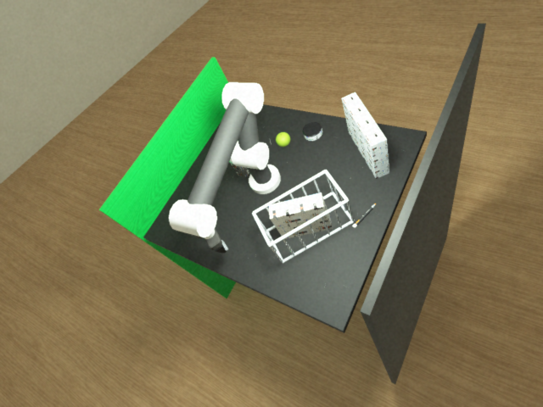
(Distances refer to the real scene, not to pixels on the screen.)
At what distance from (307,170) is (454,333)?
118.9 centimetres

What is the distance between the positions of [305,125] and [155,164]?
67.8cm

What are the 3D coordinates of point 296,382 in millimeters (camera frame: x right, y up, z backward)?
(138, -988, -2014)

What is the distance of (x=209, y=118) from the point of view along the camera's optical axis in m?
1.802

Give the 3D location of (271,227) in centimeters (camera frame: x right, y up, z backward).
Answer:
(-0.2, -9.6, -144.7)

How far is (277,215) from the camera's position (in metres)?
1.272

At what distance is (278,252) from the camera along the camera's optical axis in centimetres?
138.3

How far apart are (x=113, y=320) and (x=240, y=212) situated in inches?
64.73

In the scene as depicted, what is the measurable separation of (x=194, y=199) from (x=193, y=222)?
0.082 m

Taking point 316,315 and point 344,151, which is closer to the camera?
point 316,315

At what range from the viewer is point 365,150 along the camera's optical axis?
1.392 meters

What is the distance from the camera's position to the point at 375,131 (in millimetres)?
1283

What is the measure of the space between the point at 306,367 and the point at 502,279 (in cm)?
115.9

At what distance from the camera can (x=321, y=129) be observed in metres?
1.612

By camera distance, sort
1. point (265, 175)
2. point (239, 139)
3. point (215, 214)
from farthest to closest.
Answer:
point (265, 175)
point (239, 139)
point (215, 214)

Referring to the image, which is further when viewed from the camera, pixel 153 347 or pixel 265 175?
pixel 153 347

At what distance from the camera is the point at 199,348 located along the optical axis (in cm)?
228.9

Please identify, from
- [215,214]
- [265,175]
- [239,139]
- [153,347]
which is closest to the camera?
[215,214]

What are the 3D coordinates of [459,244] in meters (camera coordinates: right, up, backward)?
(1.085, -0.237, -2.112)

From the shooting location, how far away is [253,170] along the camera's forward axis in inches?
57.25

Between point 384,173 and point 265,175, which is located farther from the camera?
point 265,175

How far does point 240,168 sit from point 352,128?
0.495m

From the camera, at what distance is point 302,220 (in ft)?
4.269
